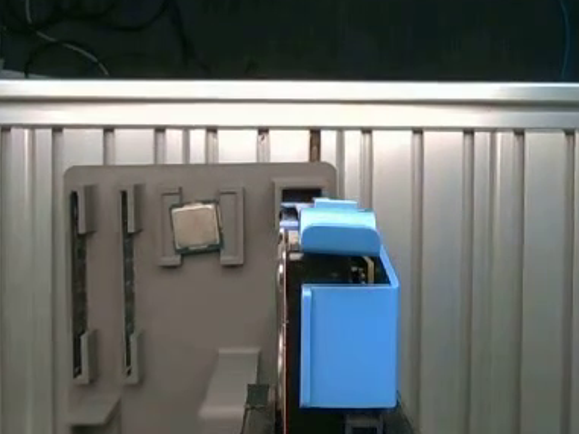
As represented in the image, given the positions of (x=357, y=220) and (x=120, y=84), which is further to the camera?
(x=120, y=84)

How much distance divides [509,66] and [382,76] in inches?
11.11

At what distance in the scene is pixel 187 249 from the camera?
45.0 centimetres

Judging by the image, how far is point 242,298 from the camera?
464mm

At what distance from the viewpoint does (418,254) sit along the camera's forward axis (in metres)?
0.471

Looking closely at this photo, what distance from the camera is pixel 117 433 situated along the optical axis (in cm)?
46.4

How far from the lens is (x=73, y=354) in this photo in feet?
1.440

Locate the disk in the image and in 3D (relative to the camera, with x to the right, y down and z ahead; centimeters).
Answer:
(348, 325), at (1.2, 2.1, 11.9)

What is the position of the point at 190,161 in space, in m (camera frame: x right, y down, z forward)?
(-0.076, -0.043, 0.463)

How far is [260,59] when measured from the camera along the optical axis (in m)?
1.301

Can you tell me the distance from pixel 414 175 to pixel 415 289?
0.089m

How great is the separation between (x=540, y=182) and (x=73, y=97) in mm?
370

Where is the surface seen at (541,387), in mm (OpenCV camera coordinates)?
(199, 134, 479)

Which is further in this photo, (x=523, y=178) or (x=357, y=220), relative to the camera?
(x=523, y=178)

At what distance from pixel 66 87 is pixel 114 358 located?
213 mm

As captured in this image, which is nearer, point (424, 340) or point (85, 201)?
point (85, 201)

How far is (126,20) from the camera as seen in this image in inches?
51.00

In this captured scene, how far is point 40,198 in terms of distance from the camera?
465 millimetres
